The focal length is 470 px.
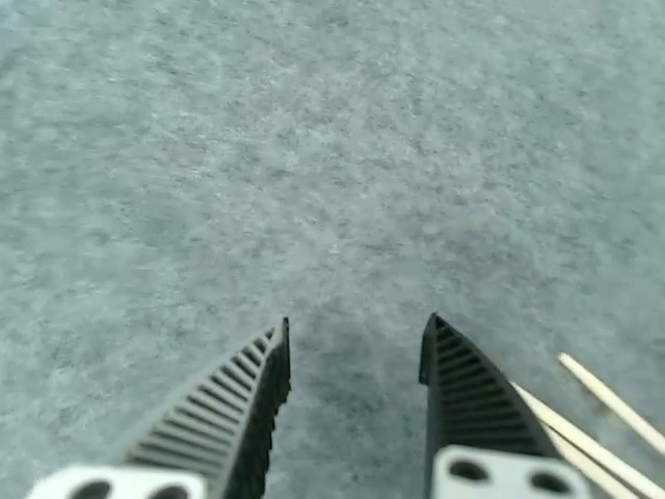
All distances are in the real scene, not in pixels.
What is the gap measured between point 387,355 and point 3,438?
0.13 m

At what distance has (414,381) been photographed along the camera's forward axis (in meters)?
0.17

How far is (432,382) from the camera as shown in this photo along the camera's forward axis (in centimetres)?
10.1

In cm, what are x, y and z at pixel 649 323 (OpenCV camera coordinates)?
(13.5, 3.1, 19.9)

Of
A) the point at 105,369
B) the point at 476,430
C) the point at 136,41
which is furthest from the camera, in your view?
the point at 136,41

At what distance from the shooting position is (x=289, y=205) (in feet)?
0.63

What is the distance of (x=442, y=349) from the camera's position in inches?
4.42

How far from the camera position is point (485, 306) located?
0.19m

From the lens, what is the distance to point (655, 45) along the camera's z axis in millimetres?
259

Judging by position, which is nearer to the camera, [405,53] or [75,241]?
[75,241]

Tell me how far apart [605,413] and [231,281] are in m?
0.15

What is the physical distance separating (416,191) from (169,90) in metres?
0.11

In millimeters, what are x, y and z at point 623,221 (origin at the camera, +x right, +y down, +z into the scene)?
(133, -13, 214)

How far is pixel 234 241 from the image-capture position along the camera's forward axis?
182 mm

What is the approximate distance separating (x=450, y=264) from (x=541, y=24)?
0.15 meters

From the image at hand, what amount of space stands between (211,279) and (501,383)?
0.369ft

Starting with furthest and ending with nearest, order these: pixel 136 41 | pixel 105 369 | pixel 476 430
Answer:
pixel 136 41
pixel 105 369
pixel 476 430

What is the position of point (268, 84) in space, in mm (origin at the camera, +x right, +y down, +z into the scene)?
(-27, -73, 209)

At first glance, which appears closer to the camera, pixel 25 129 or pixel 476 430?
pixel 476 430

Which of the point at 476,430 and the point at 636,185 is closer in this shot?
the point at 476,430

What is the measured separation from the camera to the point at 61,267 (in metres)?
0.17

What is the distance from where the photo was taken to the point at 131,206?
7.09 inches

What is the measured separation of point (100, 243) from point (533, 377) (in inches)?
6.77
